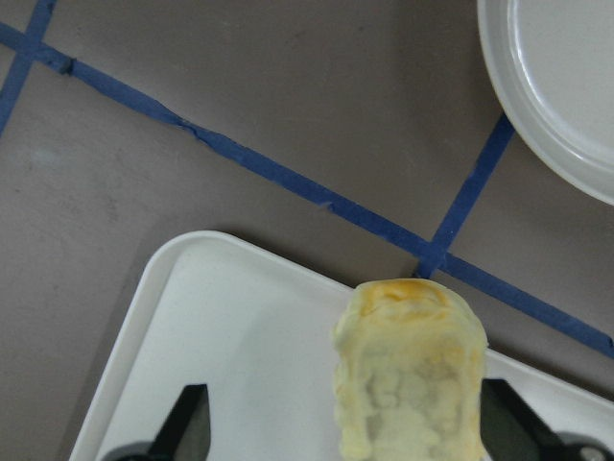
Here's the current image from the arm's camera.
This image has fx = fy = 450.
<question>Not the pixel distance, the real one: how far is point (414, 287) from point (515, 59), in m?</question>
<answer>0.117</answer>
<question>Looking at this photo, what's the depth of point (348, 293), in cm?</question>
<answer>23.1</answer>
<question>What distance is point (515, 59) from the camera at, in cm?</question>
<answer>20.9</answer>
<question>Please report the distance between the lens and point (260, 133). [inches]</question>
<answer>9.1</answer>
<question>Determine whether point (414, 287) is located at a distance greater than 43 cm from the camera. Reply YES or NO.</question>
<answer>NO</answer>
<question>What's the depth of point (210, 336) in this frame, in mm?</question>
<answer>242</answer>
